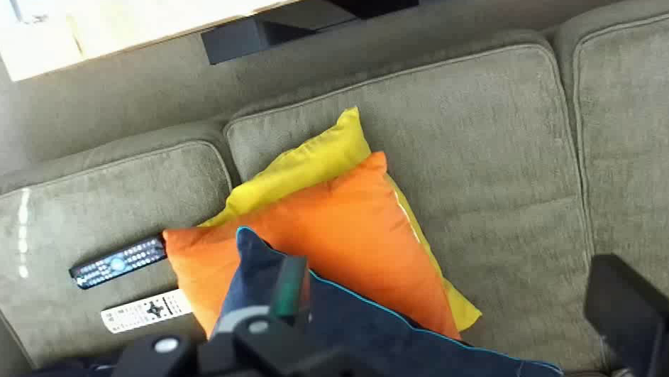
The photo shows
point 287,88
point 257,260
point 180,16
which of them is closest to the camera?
point 180,16

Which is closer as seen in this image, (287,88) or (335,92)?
(335,92)

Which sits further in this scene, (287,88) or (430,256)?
(287,88)

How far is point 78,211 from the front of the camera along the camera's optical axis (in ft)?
3.17

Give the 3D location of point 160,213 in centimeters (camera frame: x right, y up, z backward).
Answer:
(-31.1, -4.5, -94.4)

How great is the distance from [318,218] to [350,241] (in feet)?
0.17

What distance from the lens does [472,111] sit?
791 millimetres

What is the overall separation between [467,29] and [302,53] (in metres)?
0.33

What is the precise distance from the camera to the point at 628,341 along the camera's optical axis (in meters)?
0.13

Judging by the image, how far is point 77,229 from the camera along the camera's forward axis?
3.205 ft

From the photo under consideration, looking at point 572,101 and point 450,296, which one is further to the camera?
point 450,296

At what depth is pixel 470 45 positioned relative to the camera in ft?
2.59

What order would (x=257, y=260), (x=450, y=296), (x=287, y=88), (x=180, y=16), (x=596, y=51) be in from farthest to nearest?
1. (x=287, y=88)
2. (x=450, y=296)
3. (x=596, y=51)
4. (x=257, y=260)
5. (x=180, y=16)

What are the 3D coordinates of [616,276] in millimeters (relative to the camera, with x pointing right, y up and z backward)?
(78, -24, -141)

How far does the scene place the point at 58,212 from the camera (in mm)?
972

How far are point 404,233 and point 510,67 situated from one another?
0.29m

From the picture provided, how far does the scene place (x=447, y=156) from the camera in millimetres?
817

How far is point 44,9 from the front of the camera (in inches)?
23.31

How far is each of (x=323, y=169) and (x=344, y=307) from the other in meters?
0.23

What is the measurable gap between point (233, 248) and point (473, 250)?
38.9cm

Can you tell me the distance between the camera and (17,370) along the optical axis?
3.530 feet

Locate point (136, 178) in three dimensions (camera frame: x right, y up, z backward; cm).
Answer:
(-34.8, 1.7, -93.2)

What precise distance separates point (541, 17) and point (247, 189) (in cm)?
64.0
